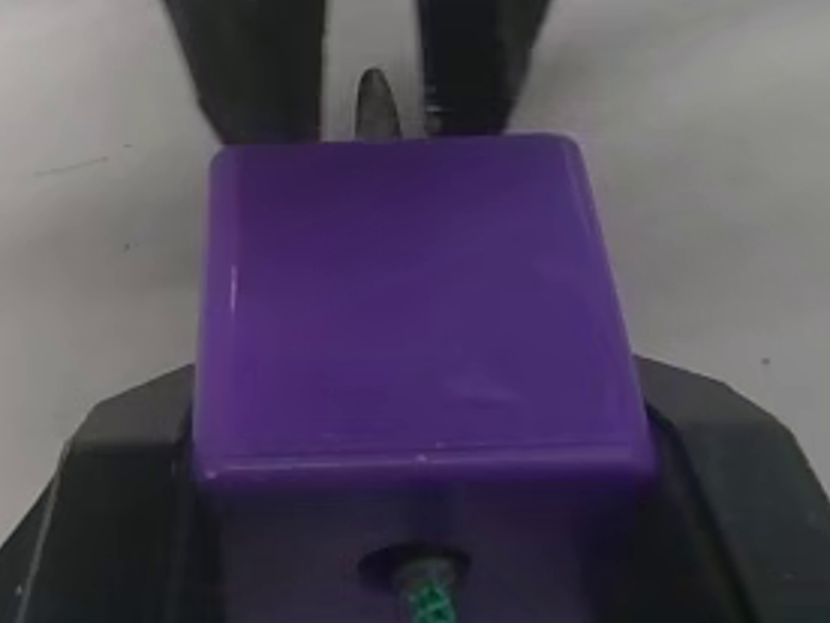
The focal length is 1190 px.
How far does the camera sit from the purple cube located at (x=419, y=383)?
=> 7.6 cm.
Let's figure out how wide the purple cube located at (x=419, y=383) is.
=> 2.8 cm.
